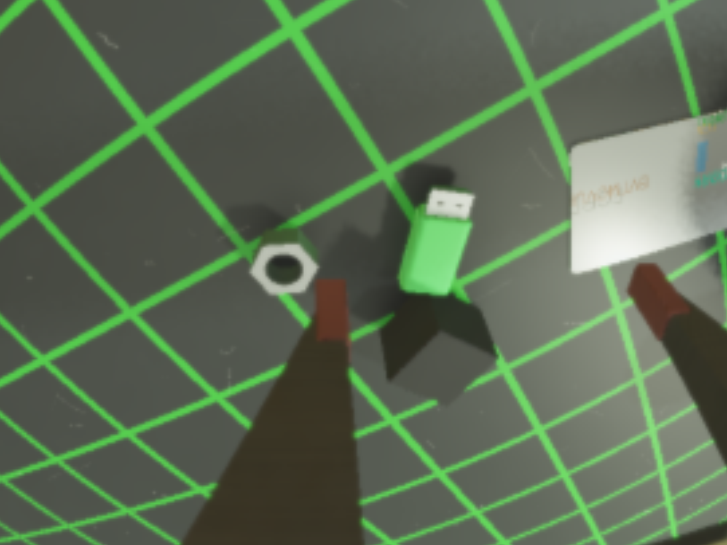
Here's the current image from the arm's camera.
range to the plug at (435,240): 7.3 in
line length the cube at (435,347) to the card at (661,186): 4.0 in
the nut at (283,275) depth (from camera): 7.7 in
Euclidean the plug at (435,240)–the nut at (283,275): 2.1 in
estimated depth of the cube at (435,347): 7.4 in
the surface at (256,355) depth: 8.7 in
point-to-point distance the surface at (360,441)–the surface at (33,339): 5.9 in
